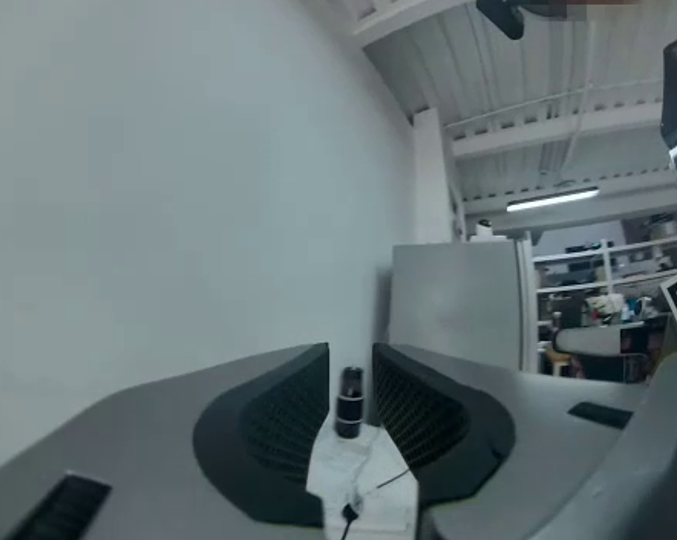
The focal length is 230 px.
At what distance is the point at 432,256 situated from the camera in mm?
877

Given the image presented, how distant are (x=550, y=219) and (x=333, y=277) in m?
4.020

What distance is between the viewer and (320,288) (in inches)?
30.05

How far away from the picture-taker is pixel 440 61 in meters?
1.192

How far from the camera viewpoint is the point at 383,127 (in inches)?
47.89

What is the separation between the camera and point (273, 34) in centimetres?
54.8

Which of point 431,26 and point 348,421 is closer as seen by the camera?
point 348,421

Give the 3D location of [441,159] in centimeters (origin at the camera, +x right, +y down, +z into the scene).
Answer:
(79.9, -83.6, 153.8)

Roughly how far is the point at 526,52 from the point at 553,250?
3.625 metres

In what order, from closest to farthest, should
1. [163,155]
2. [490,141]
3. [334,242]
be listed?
[163,155] < [334,242] < [490,141]

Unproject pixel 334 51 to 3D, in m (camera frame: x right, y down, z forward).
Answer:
(-0.041, -1.068, 0.830)

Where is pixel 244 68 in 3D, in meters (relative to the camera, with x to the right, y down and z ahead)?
(-0.290, -0.567, 0.491)

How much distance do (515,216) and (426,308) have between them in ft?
11.861

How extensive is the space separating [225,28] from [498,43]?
1.768 meters

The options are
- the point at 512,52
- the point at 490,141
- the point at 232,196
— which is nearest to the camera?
the point at 232,196

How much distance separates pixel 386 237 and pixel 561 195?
8.791ft

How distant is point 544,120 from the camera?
1.440 meters

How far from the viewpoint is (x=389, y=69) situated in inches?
53.07

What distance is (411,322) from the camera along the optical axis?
2.875 ft

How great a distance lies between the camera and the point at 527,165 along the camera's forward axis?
218.8cm

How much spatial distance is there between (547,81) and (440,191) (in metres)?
1.402

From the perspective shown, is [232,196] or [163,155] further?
[232,196]

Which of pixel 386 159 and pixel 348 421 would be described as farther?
pixel 386 159
